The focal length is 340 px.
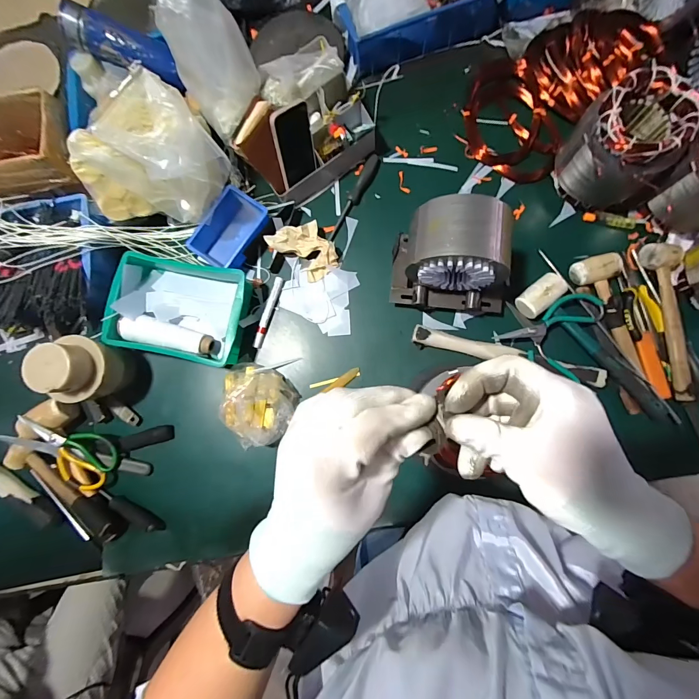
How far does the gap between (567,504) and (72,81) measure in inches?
37.77

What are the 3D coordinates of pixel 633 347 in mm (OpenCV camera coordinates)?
(491, -4, 594)

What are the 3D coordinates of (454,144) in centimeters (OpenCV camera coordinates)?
(20.8, -40.5, 67.8)

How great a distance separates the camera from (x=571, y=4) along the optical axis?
703 mm

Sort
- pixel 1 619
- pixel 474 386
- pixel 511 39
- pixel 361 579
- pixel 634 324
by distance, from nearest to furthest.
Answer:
pixel 474 386
pixel 361 579
pixel 634 324
pixel 511 39
pixel 1 619

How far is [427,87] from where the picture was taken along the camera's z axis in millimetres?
702

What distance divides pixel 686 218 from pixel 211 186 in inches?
33.08

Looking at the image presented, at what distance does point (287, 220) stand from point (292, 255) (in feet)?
0.218

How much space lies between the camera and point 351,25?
0.644m

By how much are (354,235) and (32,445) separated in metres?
0.732

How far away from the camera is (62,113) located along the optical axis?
63.0cm

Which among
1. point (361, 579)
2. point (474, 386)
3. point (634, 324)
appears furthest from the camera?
point (634, 324)

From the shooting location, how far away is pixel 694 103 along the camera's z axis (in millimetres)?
492

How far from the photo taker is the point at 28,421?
628 mm

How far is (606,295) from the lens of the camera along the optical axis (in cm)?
60.3

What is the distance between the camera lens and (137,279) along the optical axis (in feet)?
2.164

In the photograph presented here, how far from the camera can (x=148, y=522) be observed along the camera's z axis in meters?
0.651

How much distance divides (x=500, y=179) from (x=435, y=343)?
13.75 inches

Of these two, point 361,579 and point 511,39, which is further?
point 511,39

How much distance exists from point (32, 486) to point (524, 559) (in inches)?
33.76

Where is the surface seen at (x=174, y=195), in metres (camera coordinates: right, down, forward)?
(-0.307, -0.270, 0.602)

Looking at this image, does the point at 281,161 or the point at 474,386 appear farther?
the point at 281,161
